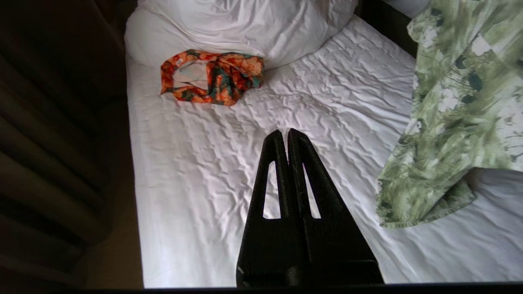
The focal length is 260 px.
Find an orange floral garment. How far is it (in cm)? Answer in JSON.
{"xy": [233, 68], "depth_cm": 102.7}
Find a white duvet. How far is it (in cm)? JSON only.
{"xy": [335, 95], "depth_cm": 98.6}
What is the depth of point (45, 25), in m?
1.581
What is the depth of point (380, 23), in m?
1.989
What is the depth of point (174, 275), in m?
0.682
